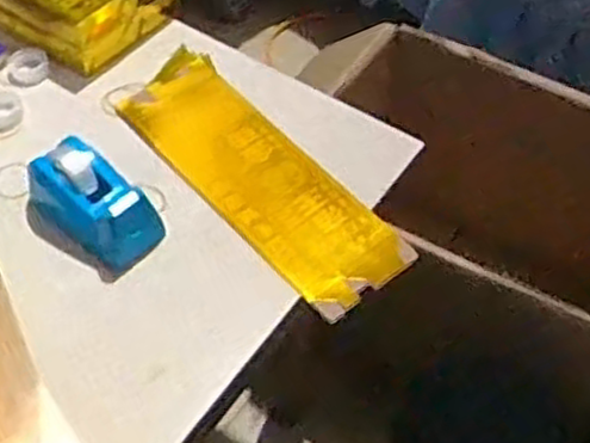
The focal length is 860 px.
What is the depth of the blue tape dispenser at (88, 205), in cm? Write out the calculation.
Edges: (35, 157), (146, 255)
True size ≈ 11.9 cm
Size in the image = √((146 - 35)² + (255 - 157)²) = 148 px
Distance from the camera = focal length × true size / size in the image = 860 × 11.9 / 148 = 69.1 cm
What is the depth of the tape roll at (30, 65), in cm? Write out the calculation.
Edges: (5, 68), (50, 68)
True size ≈ 4.3 cm
Size in the image = 50 - 5 = 45 px
Distance from the camera = focal length × true size / size in the image = 860 × 4.3 / 45 = 82.2 cm
